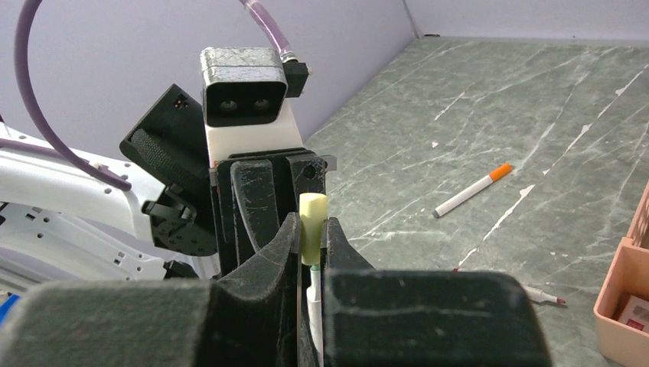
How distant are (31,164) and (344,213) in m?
0.413

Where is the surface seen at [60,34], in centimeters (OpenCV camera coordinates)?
(-45.1, -24.8, 54.9)

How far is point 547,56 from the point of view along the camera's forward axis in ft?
1.828

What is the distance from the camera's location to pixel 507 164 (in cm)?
45.3

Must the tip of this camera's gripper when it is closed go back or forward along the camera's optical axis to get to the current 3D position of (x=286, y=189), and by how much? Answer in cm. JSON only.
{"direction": "forward", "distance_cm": 4.5}

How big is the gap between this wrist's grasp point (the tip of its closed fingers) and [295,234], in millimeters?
33

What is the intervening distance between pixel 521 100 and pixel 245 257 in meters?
0.516

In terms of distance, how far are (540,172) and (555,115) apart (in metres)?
0.107

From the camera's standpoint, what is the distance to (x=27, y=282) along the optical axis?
2.016 feet

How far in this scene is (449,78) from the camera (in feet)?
2.185

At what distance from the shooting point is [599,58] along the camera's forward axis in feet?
1.631

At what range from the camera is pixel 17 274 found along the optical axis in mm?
607

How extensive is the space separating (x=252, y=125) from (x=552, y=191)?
0.382m

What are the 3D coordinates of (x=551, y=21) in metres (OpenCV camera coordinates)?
(0.395, -0.288, 0.587)

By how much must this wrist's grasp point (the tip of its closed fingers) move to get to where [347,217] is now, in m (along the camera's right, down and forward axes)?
(0.034, 0.042, 0.419)

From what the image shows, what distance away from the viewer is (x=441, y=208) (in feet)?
1.526

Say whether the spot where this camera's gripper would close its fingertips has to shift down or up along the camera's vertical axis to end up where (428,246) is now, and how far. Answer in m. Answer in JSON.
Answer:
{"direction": "down", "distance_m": 0.068}

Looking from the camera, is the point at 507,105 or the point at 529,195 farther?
the point at 507,105

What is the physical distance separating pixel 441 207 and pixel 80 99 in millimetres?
646

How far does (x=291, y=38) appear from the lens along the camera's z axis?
72.9 centimetres

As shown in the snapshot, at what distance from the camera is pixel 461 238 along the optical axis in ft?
1.409

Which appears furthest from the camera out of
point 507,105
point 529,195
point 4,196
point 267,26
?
point 507,105

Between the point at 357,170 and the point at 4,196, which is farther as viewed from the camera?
the point at 357,170

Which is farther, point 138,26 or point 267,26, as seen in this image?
point 138,26

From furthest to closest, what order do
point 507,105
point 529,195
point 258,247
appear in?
point 507,105
point 529,195
point 258,247

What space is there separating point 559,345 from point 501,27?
0.608 m

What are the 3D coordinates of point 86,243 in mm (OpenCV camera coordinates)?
(-303, 76, 407)
